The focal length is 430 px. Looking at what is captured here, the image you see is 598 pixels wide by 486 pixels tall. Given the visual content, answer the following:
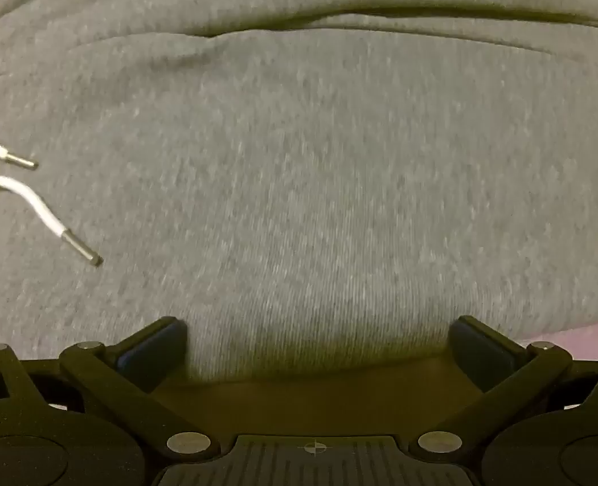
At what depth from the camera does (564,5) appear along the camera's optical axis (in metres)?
0.25

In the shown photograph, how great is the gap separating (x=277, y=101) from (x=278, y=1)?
82 millimetres

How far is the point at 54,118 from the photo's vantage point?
0.20 meters

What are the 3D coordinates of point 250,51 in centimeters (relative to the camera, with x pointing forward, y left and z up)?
(21.4, 2.7, 10.3)

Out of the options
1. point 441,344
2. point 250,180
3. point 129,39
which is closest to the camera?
point 441,344

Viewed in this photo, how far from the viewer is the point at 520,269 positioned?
0.15m

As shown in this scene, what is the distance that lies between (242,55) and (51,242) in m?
0.14

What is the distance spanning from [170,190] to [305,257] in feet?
0.21

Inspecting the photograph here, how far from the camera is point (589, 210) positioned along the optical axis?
16.7cm

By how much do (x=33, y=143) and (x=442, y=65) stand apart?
0.23 meters

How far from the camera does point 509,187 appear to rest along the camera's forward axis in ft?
0.57

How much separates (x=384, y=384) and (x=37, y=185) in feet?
0.58

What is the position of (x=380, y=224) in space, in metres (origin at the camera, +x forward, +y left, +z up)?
(0.164, -0.032, 0.007)

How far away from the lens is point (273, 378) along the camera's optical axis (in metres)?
0.14

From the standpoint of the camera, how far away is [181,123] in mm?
193

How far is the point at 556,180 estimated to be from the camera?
175mm

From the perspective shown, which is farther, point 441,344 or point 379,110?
point 379,110

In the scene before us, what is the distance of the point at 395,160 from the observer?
17.9 centimetres

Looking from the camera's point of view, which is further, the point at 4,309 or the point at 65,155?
the point at 65,155

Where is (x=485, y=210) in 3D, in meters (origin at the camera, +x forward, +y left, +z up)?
(0.167, -0.078, 0.013)

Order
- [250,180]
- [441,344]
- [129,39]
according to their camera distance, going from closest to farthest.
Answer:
[441,344], [250,180], [129,39]

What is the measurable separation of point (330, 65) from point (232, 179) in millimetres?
89
